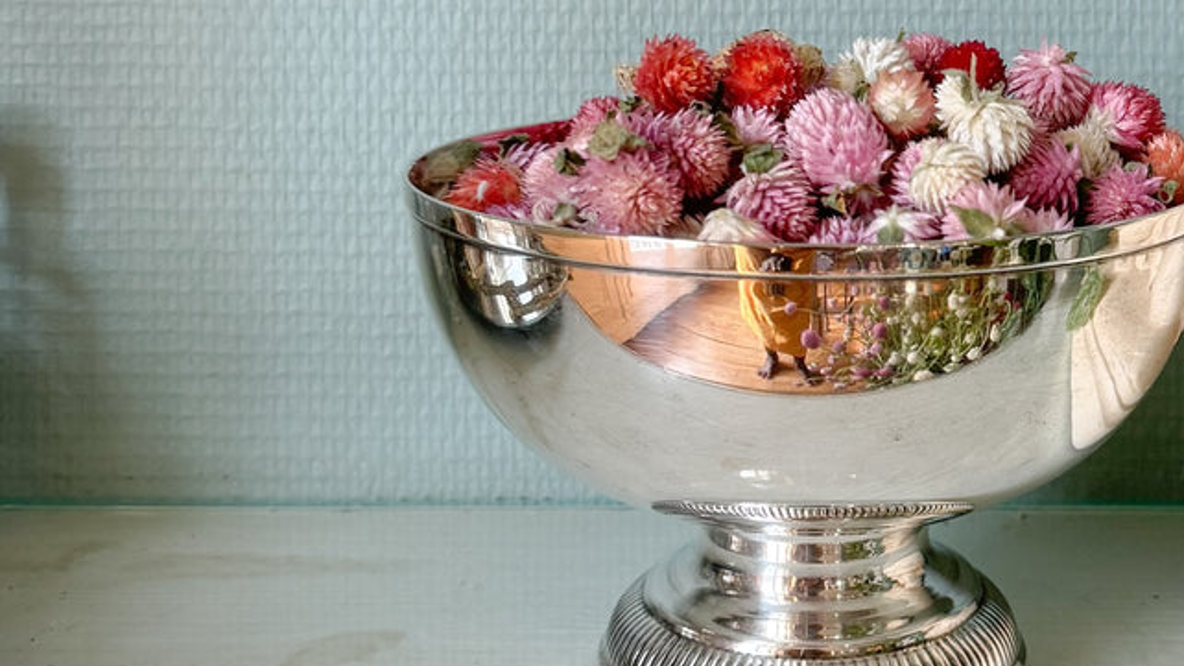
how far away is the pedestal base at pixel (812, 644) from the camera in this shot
It's roughly 63.1 centimeters from the lens.
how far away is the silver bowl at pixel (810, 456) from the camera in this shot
It's roughly 60.1 centimeters from the lens.
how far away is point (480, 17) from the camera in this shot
It's roughly 76.3 centimeters from the lens.
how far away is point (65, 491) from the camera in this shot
It's roughly 78.1 centimeters from the lens.
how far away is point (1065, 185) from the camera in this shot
It's roughly 62.4 centimeters from the lens.
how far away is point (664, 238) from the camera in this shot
It's roughly 58.4 centimeters from the lens.
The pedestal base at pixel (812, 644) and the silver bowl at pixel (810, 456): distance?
5.0 centimeters
